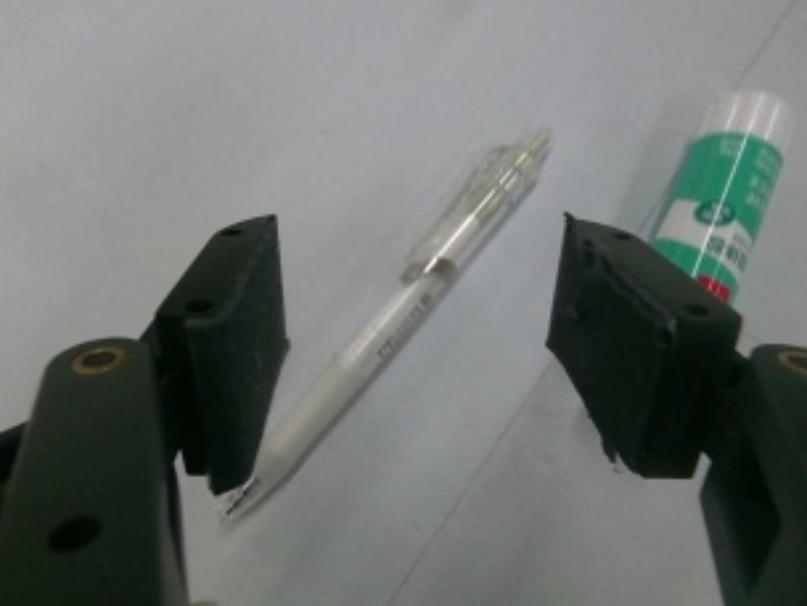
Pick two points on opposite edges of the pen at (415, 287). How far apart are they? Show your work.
Physical size ~ 15.2 cm
Edge pixels: (229, 521), (541, 130)
Size in pixels = sqrt((541 - 229)**2 + (521 - 130)**2) = 500 px
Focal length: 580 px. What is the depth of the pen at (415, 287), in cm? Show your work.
Distance = focal length * physical size / size in pixels = 580 * 15.2 / 500 = 17.6 cm
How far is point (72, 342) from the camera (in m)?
0.174
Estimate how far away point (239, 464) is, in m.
0.090
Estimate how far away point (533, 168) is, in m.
0.180
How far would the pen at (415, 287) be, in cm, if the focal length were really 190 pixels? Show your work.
Distance = focal length * physical size / size in pixels = 190 * 15.2 / 500 = 5.8 cm
